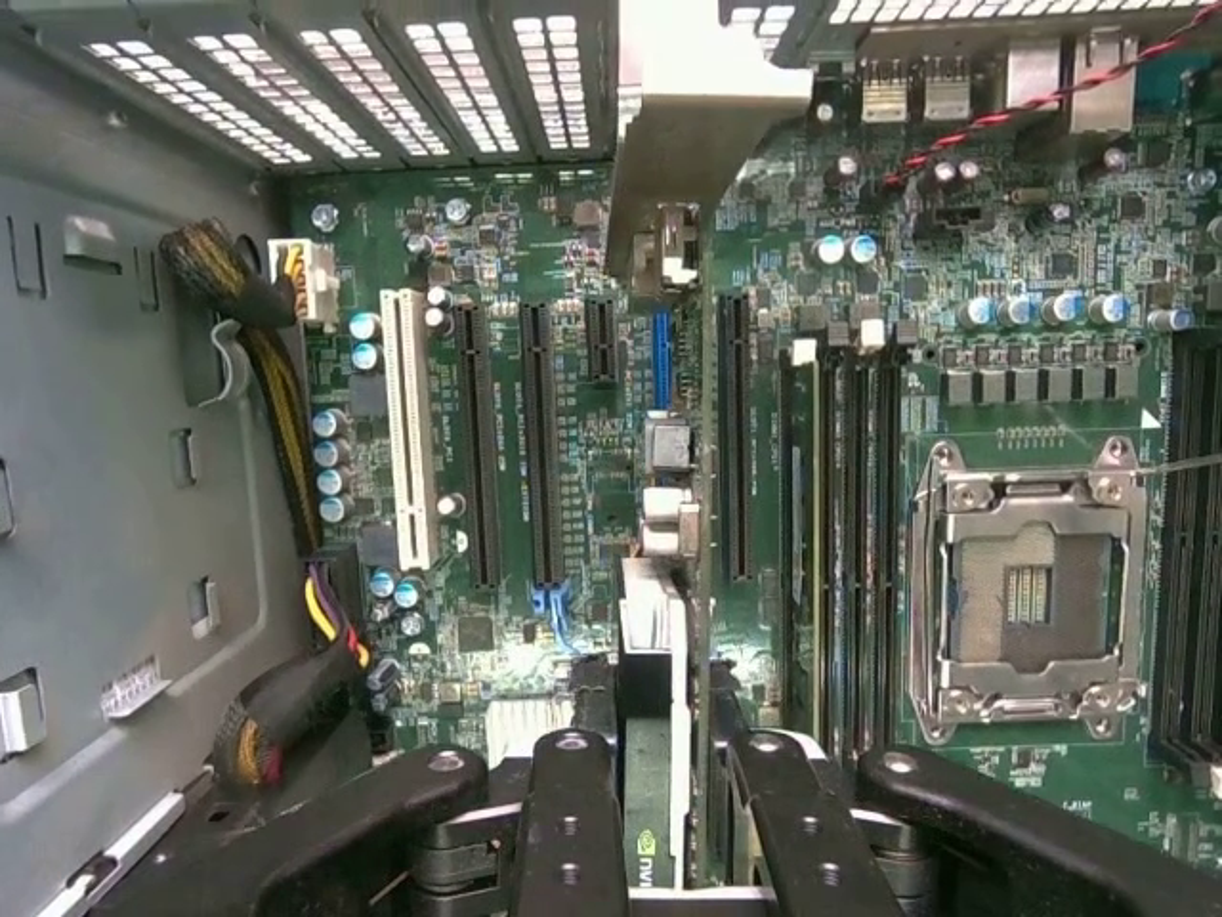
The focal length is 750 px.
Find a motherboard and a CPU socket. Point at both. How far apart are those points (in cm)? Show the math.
Motherboard: at (913, 396), depth ~ 23.8 cm
CPU socket: at (1024, 558), depth ~ 24.2 cm
Gap across the image ~ 6.4 cm
Depth gap = 24.2 - 23.8 = 0.4 cm
Distance = sqrt(gap across the image**2 + depth gap**2) = sqrt(6.4**2 + 0.4**2) = 6.4 cm
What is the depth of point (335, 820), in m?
0.087
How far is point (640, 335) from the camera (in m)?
0.237
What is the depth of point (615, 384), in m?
0.238
